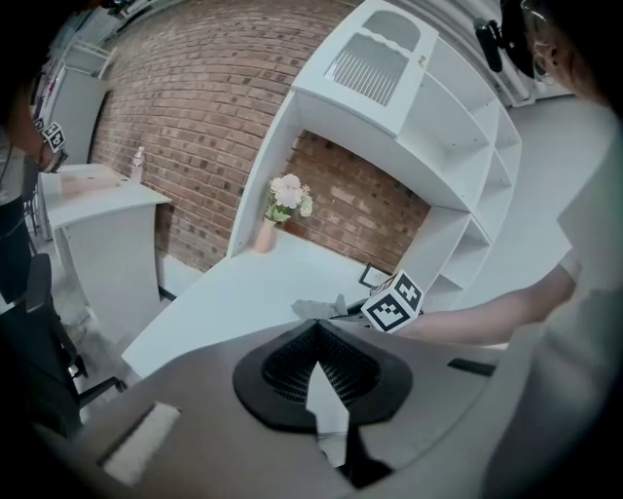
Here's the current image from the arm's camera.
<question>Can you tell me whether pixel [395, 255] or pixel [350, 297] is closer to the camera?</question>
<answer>pixel [350, 297]</answer>
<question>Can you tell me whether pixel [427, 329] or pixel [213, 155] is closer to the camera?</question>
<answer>pixel [427, 329]</answer>
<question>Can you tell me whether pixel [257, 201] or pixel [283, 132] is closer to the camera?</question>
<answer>pixel [283, 132]</answer>
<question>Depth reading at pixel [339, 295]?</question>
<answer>32.4 cm</answer>
